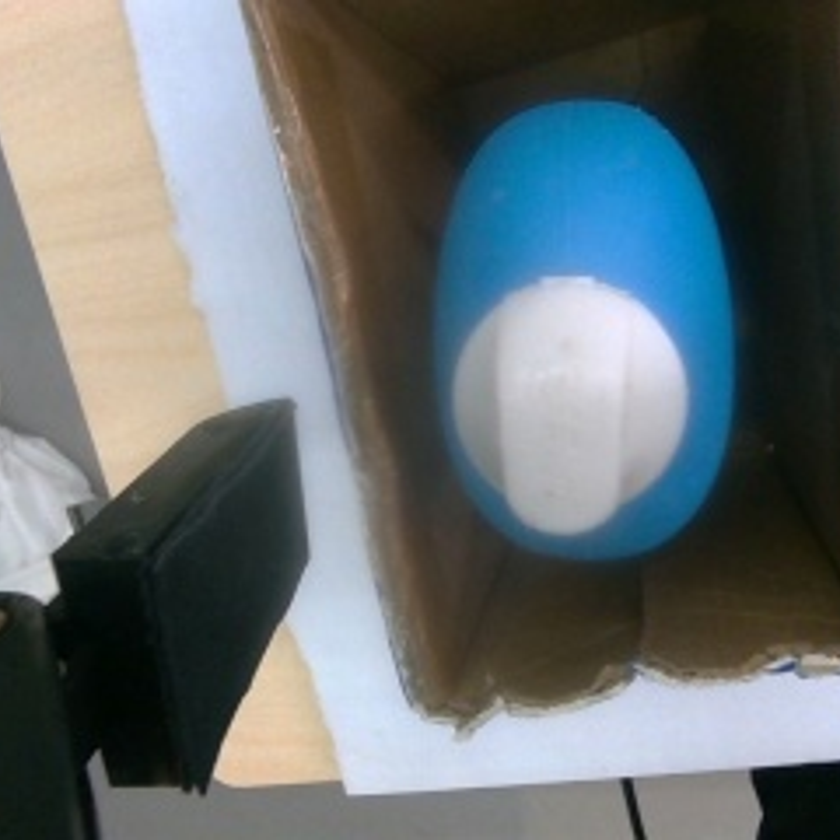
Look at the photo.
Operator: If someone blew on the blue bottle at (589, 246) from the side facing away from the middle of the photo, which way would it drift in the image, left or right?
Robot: left
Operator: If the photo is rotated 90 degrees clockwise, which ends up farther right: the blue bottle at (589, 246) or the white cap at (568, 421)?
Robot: the blue bottle
